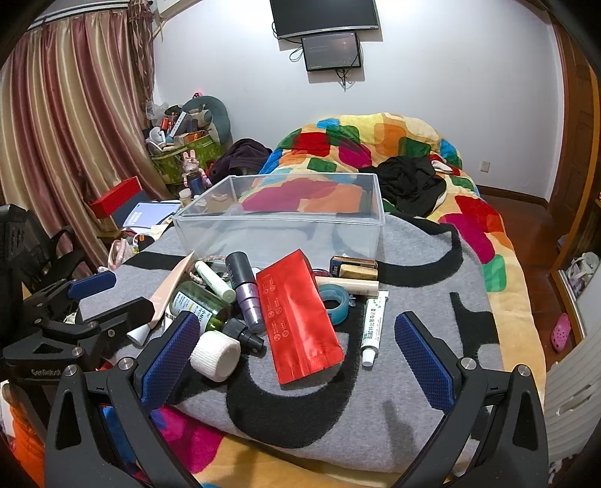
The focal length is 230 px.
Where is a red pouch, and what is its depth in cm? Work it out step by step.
Pixel: (296, 320)
Endpoints: (265, 327), (323, 305)
Size in pixels = √((323 − 265)² + (327 − 305)²) = 62 px
Real size ≈ 5.3 cm
Distance from the camera = focal length × real size / size in pixels = 230 × 5.3 / 62 = 19.7 cm
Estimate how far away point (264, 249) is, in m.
0.269
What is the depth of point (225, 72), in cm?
146.3
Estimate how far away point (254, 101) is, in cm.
160.3
